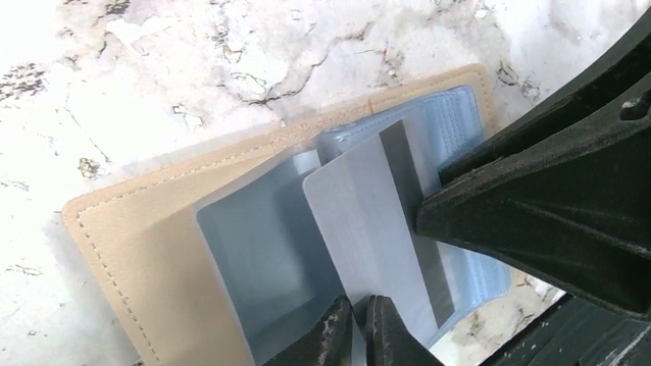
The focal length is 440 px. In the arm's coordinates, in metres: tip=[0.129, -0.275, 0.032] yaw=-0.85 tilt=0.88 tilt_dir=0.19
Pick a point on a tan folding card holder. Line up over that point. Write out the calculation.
Tan folding card holder: pixel (130, 221)
Where the gripper would land: (334, 292)
Gap right in the picture ≈ -0.066 m
Gap up in the picture ≈ 0.029 m
Picture right, in the arm's axes = (cos(yaw), sin(yaw)) = (cos(-0.85), sin(-0.85)) = (0.660, -0.751)
Picture up, in the arm's axes = (-sin(yaw), cos(yaw)) = (0.751, 0.660)
Move = gap right × picture right + gap up × picture up = -0.066 × (0.660, -0.751) + 0.029 × (0.751, 0.660) = (-0.022, 0.069) m
Target = tip + move = (0.129, -0.275) + (-0.022, 0.069) = (0.107, -0.206) m
Distance to move = √((-0.022)² + 0.069²) = 0.072 m
Lined up before moving (within 0.02 m)? 0.072 ≥ 0.02, so no
